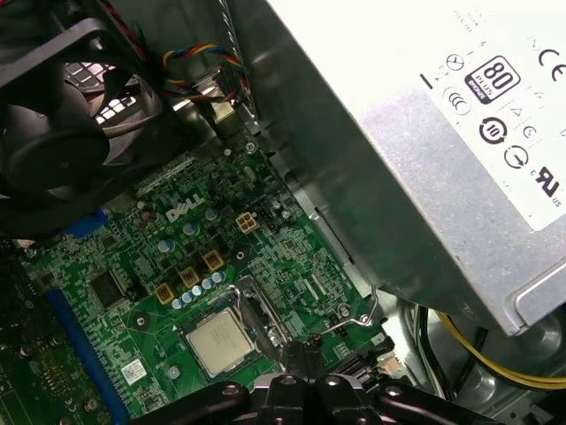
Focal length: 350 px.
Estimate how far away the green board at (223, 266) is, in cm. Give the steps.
Real size ≈ 15.8 cm
Edges: (98, 353), (303, 212)
Size in pixels = √((303 - 98)² + (353 - 212)²) = 249 px
Distance from the camera = focal length · real size / size in pixels = 350 · 15.8 / 249 = 22.2 cm
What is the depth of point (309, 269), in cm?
22.2
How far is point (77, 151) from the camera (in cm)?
13.3
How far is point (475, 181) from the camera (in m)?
0.083
